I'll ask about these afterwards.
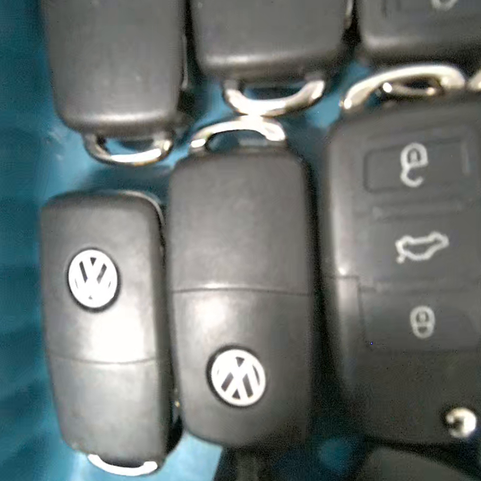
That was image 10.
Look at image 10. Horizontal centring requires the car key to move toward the right.
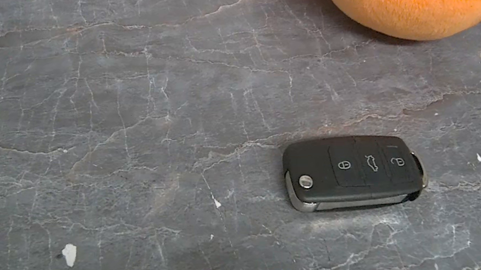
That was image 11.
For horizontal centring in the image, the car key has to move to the left.
